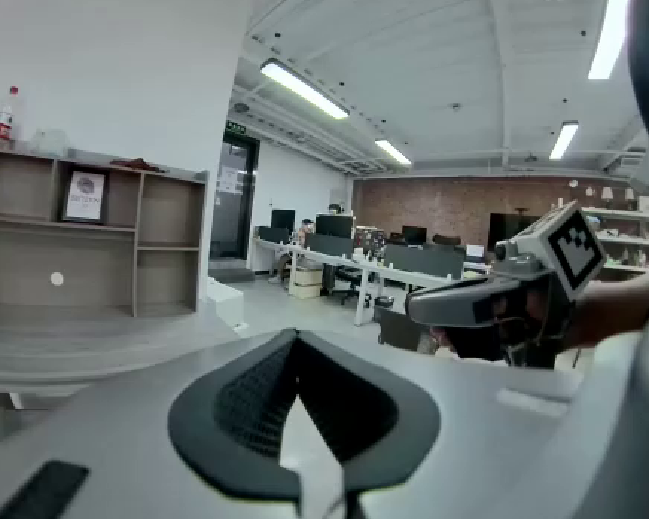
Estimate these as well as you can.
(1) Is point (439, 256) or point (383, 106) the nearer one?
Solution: point (439, 256)
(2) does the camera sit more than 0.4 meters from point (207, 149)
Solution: yes
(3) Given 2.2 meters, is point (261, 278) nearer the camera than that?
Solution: no
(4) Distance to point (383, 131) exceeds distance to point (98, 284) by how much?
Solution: 2.9 meters
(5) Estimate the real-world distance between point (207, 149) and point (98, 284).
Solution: 0.8 meters
